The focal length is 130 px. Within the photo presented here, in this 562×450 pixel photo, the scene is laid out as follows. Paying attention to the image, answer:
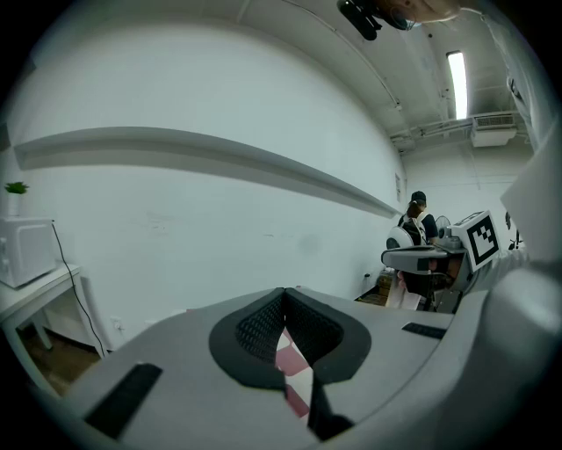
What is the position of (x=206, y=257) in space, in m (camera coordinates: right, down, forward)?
(-0.423, 0.195, 0.692)

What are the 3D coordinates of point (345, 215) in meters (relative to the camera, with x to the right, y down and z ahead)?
(0.682, -0.087, 1.298)

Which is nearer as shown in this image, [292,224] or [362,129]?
[292,224]

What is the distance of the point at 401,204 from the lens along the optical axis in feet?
6.82

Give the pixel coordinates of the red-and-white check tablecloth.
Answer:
(297, 373)

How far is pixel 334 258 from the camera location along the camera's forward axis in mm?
1231

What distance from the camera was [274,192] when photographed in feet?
2.93

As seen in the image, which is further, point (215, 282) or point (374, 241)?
point (374, 241)

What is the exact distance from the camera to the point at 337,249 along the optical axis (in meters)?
1.25

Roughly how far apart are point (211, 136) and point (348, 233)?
1.44 meters

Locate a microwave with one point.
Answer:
(27,251)

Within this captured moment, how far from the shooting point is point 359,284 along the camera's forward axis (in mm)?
1539

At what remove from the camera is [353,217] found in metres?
1.37

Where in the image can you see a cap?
[419,197]

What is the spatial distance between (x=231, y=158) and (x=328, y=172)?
0.70 meters

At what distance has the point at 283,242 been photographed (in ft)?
3.09

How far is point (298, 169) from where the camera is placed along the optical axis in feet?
3.01

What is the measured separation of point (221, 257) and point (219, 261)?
0.03 m

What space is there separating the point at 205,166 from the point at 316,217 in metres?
0.89

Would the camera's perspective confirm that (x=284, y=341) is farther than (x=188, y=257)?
No
